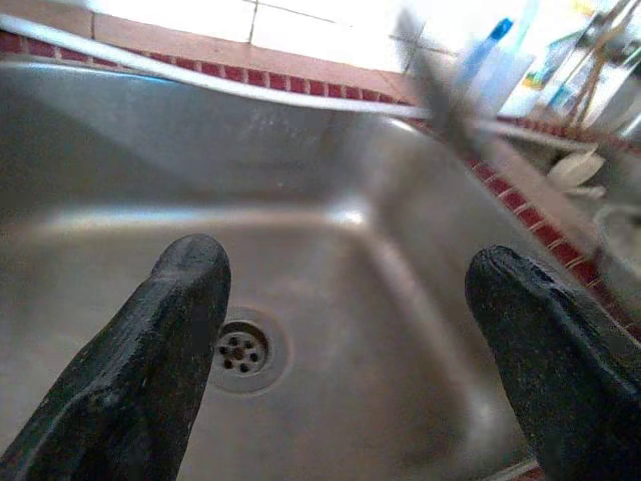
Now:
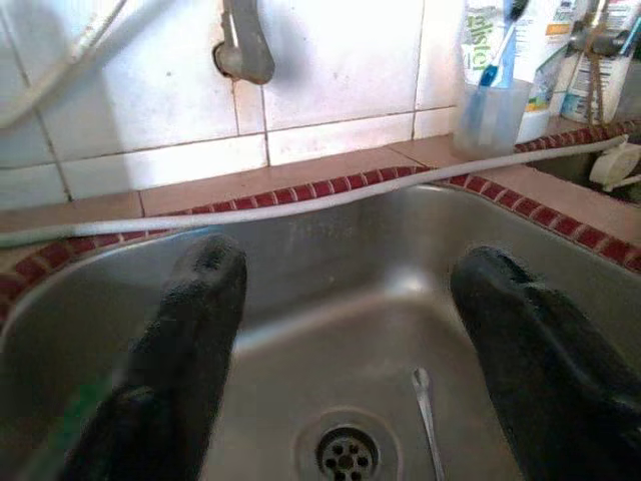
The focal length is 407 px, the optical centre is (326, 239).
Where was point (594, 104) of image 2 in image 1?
[580, 106]
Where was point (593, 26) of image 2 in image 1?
[613, 25]
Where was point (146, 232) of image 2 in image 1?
[90, 58]
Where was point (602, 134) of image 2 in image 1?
[576, 136]
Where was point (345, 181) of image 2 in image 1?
[323, 87]
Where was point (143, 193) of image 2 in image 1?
[98, 17]
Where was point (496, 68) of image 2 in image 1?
[511, 24]
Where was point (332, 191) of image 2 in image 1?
[307, 91]
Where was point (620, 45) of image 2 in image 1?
[627, 55]
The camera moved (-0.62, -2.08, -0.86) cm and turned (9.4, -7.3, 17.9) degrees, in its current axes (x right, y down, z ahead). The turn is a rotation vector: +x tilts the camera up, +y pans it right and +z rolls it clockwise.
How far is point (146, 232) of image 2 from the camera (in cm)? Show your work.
Match in image 1: (90, 58)
Lens distortion: small
Corrected for the turn = (90, 58) rotated by (-9.4, 7.3, -17.9) degrees = (133, 205)
Parallax in y = 205 - 232 = -27 px
Pixels from centre = 205 - 239 = -34 px
Depth = (focal length * move down - pixels from centre * move ahead) / parallax = (407 * (-2.08) - (-34) * (-0.86)) / (-27) = (-846.56 - 29.24) / (-27) = -875.8 / (-27) = 32.4 cm
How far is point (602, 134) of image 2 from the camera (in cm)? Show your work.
Match in image 1: (576, 136)
Lens distortion: small
Corrected for the turn = (576, 136) rotated by (-9.4, 7.3, -17.9) degrees = (603, 116)
Parallax in y = 116 - 134 = -18 px
Pixels from centre = 116 - 239 = -123 px
Depth = (focal length * move down - pixels from centre * move ahead) / parallax = (407 * (-2.08) - (-123) * (-0.86)) / (-18) = (-846.56 - 105.78) / (-18) = -952.34 / (-18) = 52.9 cm
